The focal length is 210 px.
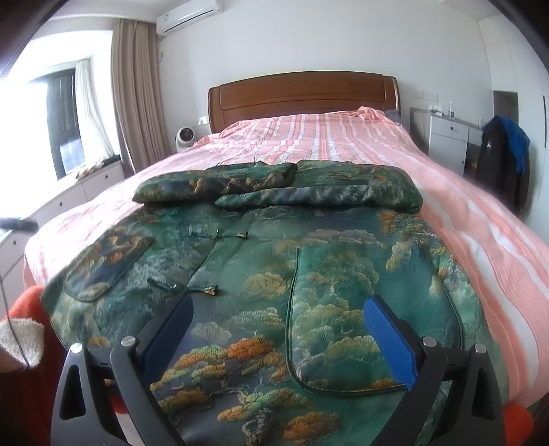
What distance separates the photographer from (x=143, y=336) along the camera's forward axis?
65 millimetres

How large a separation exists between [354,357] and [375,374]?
0.067 feet

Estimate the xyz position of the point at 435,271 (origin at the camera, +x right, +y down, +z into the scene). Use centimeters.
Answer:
(15.3, 3.4, 15.8)

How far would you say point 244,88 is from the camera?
1.644 metres

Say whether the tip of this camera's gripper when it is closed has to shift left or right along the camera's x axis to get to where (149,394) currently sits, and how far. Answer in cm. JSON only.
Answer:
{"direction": "left", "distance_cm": 3.9}

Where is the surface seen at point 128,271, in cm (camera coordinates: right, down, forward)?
(-18.5, 4.5, 21.3)

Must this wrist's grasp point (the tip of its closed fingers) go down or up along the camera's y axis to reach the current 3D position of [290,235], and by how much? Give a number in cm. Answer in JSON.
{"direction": "up", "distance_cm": 3.7}

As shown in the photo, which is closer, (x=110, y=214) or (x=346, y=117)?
(x=110, y=214)

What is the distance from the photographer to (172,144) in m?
2.208

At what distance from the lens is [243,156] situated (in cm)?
82.9

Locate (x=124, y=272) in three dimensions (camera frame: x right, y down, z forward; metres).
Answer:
(-0.193, 0.046, 0.212)

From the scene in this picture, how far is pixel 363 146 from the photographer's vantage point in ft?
2.995

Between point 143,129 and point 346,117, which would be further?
point 143,129

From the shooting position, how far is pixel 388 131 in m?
1.294

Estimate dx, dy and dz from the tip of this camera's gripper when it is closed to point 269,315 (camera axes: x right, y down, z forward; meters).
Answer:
(-0.007, 0.026, 0.028)

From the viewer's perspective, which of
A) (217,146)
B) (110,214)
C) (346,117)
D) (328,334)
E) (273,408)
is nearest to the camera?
(273,408)

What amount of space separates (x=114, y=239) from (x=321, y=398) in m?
0.354

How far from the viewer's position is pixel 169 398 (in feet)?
0.317

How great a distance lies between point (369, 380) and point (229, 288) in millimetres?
139

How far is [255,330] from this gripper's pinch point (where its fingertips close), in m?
0.042

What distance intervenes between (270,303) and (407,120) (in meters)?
2.284

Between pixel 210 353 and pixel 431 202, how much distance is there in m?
0.466

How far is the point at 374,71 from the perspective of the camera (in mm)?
1397

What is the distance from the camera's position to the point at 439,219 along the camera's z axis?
303 millimetres

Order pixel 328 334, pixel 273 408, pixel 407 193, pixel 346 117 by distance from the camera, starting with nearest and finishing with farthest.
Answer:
1. pixel 273 408
2. pixel 328 334
3. pixel 407 193
4. pixel 346 117

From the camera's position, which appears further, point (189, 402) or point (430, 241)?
point (430, 241)

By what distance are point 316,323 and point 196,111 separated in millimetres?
2521
